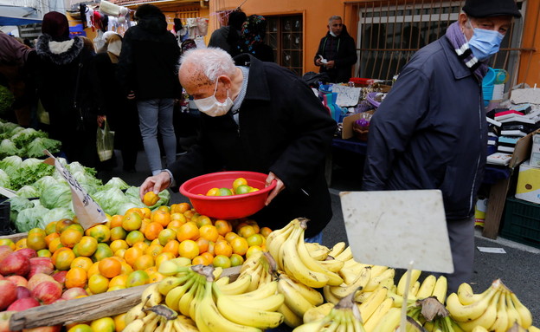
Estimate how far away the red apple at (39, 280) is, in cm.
171.4
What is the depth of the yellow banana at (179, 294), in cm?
132.8
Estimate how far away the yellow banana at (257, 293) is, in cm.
142.5
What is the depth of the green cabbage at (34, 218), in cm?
267.8
